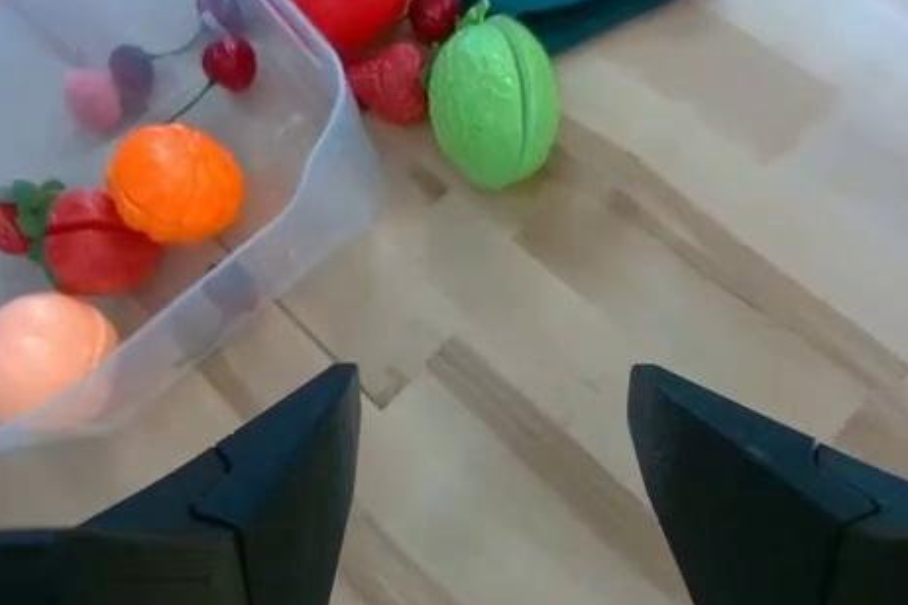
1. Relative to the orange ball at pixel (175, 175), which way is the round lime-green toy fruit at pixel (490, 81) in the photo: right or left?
right
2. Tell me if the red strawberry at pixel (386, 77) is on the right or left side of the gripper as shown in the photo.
left
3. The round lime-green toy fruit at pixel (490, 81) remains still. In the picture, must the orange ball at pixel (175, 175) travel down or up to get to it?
up
